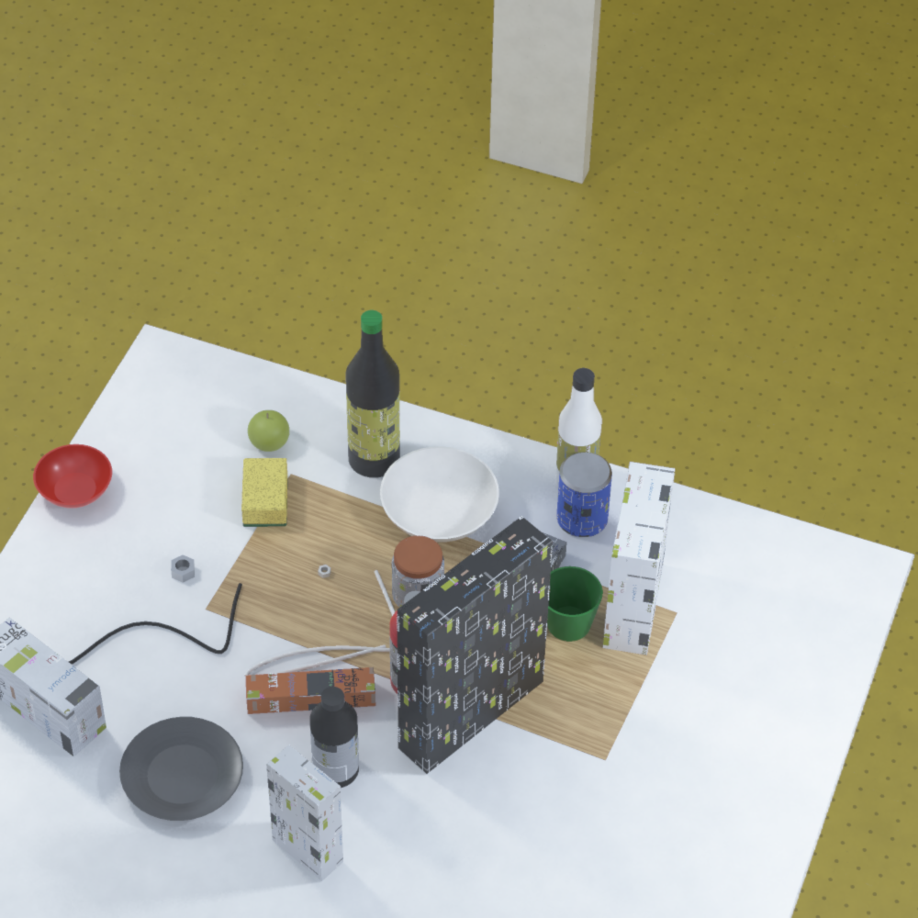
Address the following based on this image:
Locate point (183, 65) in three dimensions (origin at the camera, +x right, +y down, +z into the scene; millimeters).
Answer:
(-558, -796, 5235)

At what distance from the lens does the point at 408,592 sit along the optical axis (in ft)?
11.69

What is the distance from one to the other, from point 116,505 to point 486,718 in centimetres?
65.2

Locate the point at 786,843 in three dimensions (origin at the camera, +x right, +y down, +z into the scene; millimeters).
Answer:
(427, 502, 3378)

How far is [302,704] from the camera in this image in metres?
3.49

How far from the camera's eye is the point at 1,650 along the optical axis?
343.6 centimetres

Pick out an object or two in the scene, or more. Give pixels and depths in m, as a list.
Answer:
- bottle [373,403]: 3.635 m
- plate [181,768]: 3.434 m

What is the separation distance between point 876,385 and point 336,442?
1.31m

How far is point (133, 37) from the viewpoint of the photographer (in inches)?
208.18

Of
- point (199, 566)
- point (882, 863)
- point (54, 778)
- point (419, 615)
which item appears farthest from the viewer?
point (882, 863)

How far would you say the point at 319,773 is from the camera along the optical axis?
10.571ft

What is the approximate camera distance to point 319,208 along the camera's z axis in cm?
497.9

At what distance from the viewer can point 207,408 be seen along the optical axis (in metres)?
3.84

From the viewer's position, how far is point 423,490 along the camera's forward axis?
3.74m

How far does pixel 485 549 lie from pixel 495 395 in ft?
4.65

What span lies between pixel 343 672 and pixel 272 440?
1.386 ft

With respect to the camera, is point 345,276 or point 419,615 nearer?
point 419,615
